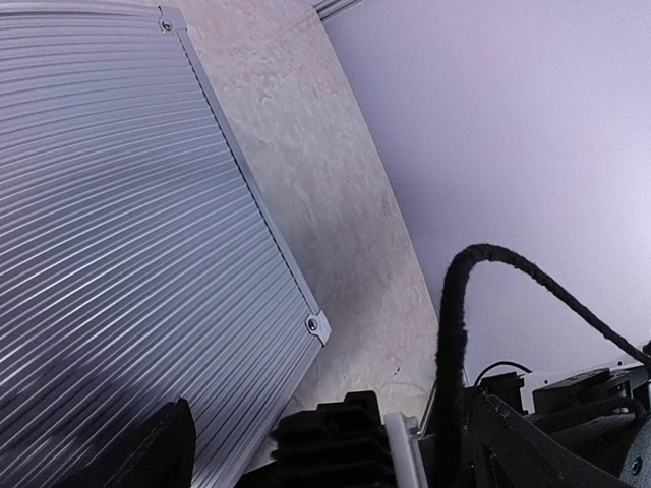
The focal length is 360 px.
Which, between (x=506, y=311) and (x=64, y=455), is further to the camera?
(x=506, y=311)

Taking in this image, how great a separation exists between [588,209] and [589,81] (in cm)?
23.9

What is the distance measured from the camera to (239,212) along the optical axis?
0.539 ft

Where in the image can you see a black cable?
(453, 336)

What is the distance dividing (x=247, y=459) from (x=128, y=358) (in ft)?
0.205

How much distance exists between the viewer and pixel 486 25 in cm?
54.6

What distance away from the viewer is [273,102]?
35.0 centimetres

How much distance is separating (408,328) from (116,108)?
1.508 ft

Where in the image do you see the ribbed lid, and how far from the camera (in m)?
(122, 234), 0.108 m

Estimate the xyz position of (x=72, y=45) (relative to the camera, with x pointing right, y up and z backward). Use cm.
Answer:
(-9.9, 7.8, -10.0)

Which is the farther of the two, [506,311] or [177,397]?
[506,311]

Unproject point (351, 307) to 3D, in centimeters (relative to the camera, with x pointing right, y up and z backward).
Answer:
(2.6, -6.4, -36.5)

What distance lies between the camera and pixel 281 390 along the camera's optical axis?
151 mm

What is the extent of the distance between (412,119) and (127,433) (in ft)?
2.226

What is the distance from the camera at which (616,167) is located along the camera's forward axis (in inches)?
19.47

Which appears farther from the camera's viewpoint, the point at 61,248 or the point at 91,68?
the point at 91,68

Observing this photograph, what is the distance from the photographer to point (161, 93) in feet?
0.456

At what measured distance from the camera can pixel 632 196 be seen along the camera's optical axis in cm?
49.0

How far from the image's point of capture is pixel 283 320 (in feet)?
0.551
